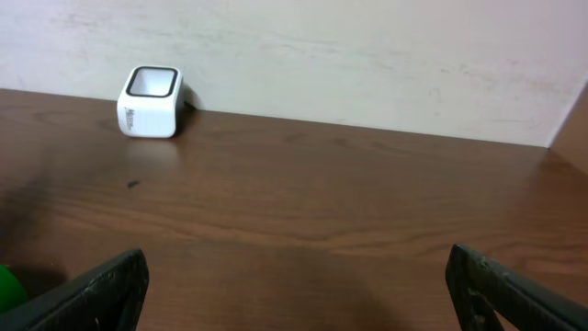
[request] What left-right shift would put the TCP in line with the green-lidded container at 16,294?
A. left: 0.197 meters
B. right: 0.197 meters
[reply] A
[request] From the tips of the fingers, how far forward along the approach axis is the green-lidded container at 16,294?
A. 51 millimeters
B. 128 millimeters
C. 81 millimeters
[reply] C
